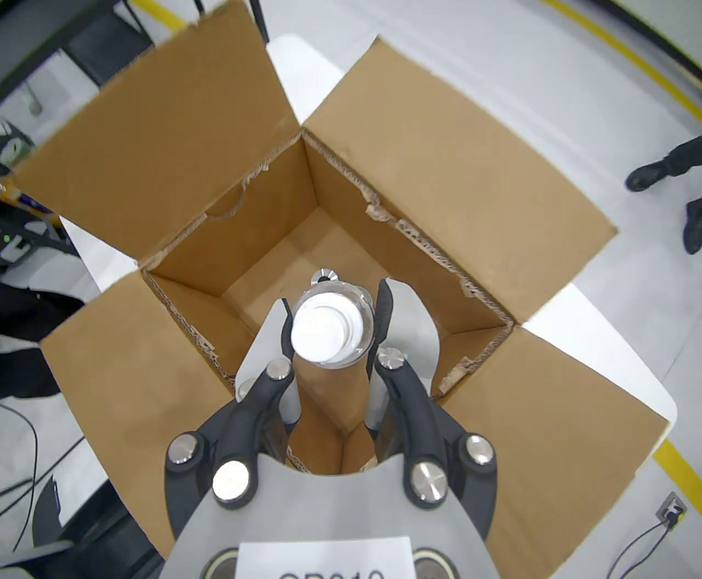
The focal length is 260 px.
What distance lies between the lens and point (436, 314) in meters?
0.38

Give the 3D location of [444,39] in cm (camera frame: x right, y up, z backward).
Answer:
(54.9, 134.4, -133.8)

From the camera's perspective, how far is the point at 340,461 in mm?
295

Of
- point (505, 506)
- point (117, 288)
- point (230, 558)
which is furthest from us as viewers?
point (117, 288)

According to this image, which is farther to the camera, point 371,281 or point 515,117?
point 515,117

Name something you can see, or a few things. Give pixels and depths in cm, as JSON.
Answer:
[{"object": "box", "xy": [384, 181], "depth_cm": 26.8}, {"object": "white cap", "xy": [329, 329], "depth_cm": 9.1}]

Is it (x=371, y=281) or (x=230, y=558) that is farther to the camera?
(x=371, y=281)

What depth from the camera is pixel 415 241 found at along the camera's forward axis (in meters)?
0.27

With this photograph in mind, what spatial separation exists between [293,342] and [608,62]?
2331 millimetres

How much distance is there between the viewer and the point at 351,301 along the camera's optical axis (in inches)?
3.95

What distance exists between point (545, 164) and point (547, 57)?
5.914 ft

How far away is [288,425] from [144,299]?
0.24 meters

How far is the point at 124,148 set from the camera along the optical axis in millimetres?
195

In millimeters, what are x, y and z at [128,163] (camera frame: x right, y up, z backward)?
(-172, 99, -203)

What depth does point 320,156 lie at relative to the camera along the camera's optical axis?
29.5 cm

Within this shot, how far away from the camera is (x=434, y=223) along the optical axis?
0.841ft

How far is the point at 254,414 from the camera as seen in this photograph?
7.3cm

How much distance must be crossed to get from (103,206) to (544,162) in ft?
1.29
